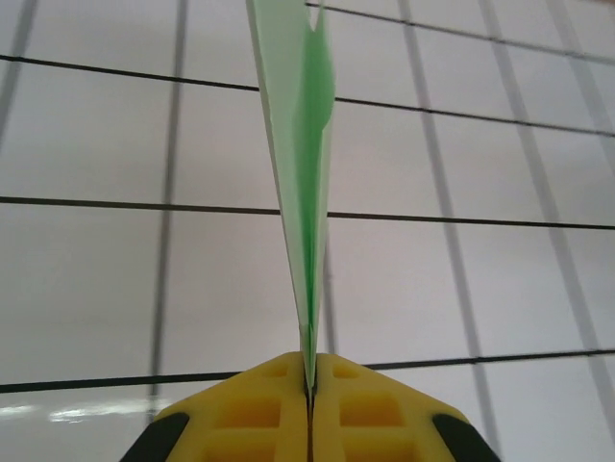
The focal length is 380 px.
(1) What distance separates point column 184, row 192 from the camera? Report lengths in m. Roughly is fine.
Solution: 0.24 m
(2) Please compare point column 204, row 304 and point column 338, row 70 and say which is nearer to the camera.
Solution: Point column 204, row 304
(3) Depth reading at point column 527, row 220? Report lengths in m. Roughly is fine.
Solution: 0.31 m
(4) I'm wondering how far point column 184, row 192 is from point column 338, row 70. Report lengths in m. Roughly is fine.
Solution: 0.17 m
(5) Say whether point column 587, row 207 sits closer to the lens than point column 110, row 178 does. (yes/no)
Solution: No
